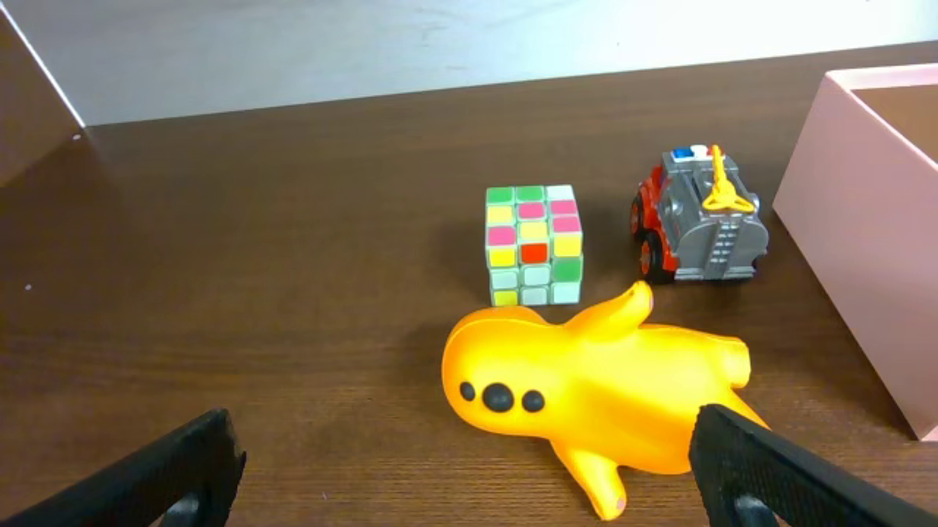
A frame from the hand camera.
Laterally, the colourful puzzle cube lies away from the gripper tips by 38 millimeters right.
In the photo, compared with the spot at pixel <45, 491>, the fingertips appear higher.
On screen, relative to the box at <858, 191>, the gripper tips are lower.
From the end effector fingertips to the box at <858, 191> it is 279 millimeters.
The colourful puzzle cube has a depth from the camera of 289 millimeters.
